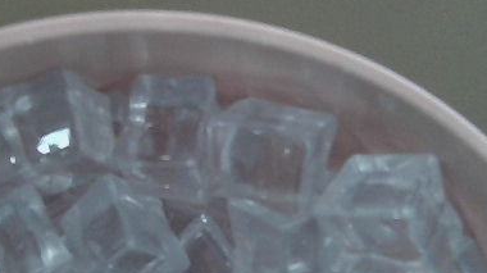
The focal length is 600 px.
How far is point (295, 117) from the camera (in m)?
0.132
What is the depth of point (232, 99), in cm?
13.5
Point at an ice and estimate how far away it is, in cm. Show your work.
Position in the image: (127, 236)
Endpoints: (73, 258), (164, 214)
Span in the image = sqrt((164 - 73)**2 + (258 - 214)**2) = 101 px
Actual span ~ 2.4 cm
Distance = focal length * actual span / span in the image = 600 * 2.4 / 101 = 14.3 cm
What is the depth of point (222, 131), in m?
0.133
